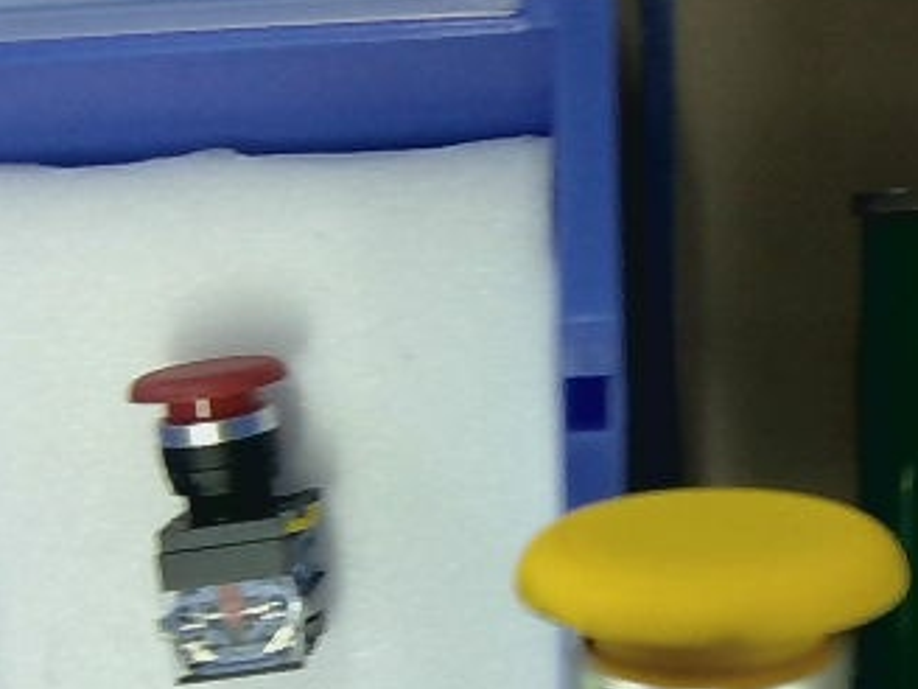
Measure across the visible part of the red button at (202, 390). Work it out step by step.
Real size ≈ 3.5 cm
Edges: (133, 400), (280, 379)
Size in pixels = √((280 − 133)² + (400 − 379)²) = 148 px
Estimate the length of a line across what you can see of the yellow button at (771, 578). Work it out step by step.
Real size ≈ 4.7 cm
Edges: (519, 578), (908, 578)
Size in pixels = 908 − 519 = 389 px
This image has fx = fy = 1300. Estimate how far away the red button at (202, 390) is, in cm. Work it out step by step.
Distance = focal length × real size ÷ size in pixels = 1300 × 3.5 ÷ 148 = 30.7 cm
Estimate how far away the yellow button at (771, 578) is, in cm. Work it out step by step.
Distance = focal length × real size ÷ size in pixels = 1300 × 4.7 ÷ 389 = 15.7 cm
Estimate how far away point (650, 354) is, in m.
0.373
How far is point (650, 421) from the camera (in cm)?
37.6
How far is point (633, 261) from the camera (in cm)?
36.9
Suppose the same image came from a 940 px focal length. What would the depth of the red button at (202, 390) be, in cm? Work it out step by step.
Distance = focal length × real size ÷ size in pixels = 940 × 3.5 ÷ 148 = 22.2 cm
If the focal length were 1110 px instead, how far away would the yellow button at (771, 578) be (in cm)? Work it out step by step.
Distance = focal length × real size ÷ size in pixels = 1110 × 4.7 ÷ 389 = 13.4 cm
